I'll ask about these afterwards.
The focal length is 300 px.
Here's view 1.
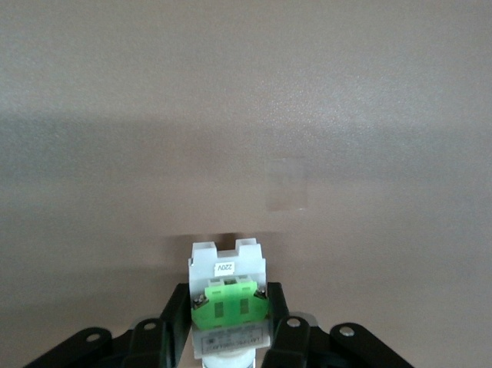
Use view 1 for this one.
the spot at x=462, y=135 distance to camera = 0.18 m
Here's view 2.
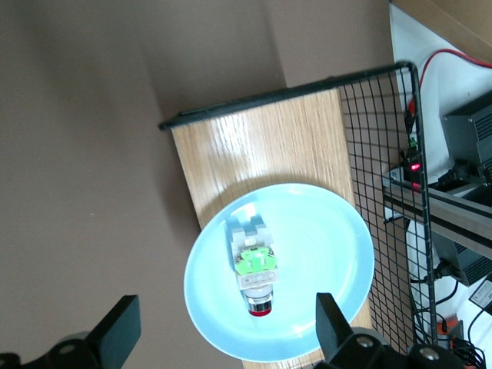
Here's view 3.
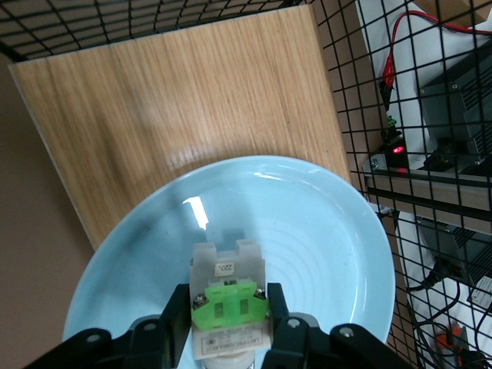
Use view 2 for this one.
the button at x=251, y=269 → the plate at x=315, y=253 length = 0.08 m
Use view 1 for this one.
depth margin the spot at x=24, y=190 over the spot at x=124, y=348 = 0.03 m
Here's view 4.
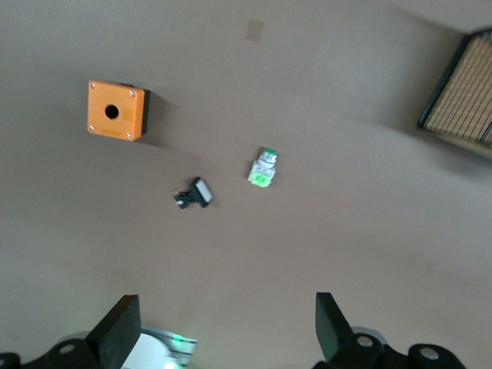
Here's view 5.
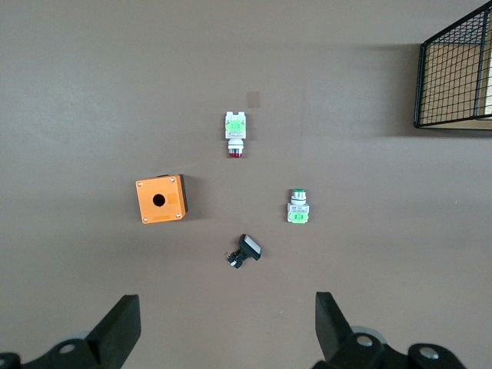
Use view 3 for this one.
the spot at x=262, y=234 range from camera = 0.18 m
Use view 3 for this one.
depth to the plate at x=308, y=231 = 0.18 m
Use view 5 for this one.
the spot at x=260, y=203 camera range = 0.59 m
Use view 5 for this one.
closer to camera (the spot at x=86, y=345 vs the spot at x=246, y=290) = the spot at x=86, y=345
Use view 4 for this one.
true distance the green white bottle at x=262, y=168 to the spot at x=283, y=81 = 0.15 m
